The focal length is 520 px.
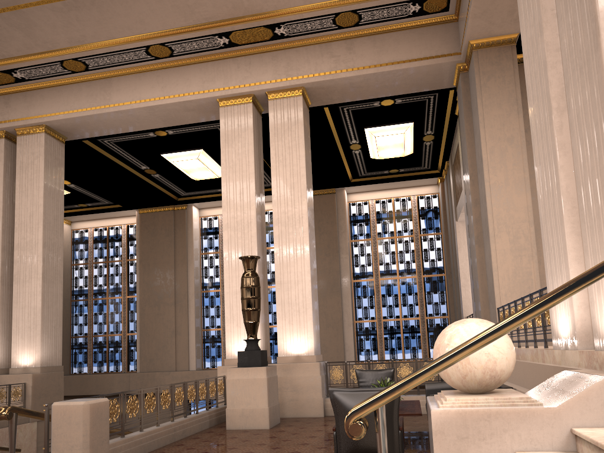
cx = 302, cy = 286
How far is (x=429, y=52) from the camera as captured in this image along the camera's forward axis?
969 centimetres

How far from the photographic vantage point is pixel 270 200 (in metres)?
17.8

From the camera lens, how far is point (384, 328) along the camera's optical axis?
1670 cm

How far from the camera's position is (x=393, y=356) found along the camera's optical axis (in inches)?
652

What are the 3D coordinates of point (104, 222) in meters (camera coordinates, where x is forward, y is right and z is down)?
(19.17, -7.30, -2.34)

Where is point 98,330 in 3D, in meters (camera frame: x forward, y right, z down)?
(18.77, -7.36, 1.58)

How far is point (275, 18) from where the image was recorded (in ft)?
31.2

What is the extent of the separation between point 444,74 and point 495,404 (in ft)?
28.5

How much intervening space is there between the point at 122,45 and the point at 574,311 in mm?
9677

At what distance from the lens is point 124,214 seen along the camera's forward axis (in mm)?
18770

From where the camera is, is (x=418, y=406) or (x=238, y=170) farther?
(x=238, y=170)

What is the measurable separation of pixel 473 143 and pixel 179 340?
11618 millimetres

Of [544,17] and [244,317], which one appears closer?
[544,17]

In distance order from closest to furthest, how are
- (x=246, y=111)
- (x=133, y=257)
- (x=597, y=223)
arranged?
1. (x=597, y=223)
2. (x=246, y=111)
3. (x=133, y=257)

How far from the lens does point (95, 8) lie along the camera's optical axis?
30.0ft

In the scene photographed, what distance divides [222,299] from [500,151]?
11.4 m

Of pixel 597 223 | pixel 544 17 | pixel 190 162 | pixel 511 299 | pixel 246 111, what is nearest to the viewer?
pixel 597 223

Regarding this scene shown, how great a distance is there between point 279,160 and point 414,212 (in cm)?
784

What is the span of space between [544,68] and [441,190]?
40.3ft

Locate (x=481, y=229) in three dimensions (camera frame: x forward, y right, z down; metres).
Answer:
(9.29, 3.21, -1.02)

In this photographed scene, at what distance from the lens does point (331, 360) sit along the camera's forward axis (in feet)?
53.4

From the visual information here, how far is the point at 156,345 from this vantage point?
17540mm

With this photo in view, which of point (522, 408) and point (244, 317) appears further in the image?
point (244, 317)
